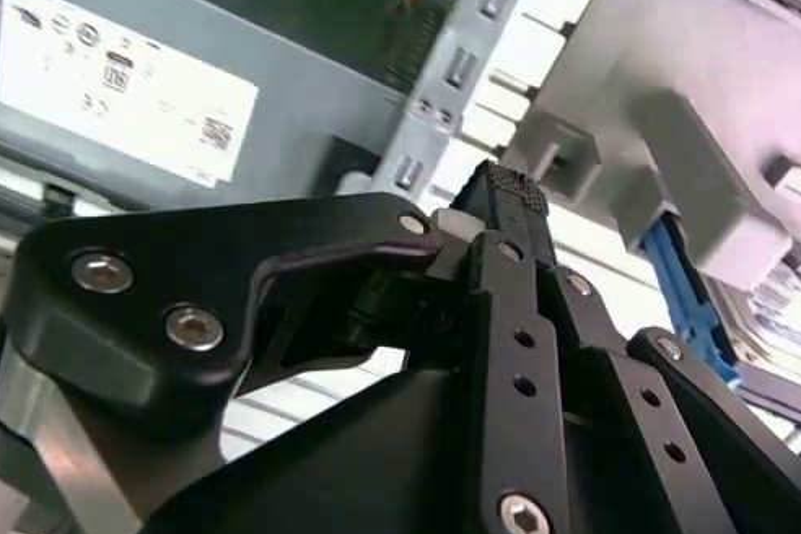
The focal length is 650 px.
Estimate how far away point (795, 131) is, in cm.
35.9
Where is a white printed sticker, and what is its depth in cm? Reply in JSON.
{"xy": [80, 72], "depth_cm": 20.3}
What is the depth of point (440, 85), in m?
0.19
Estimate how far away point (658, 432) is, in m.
0.09
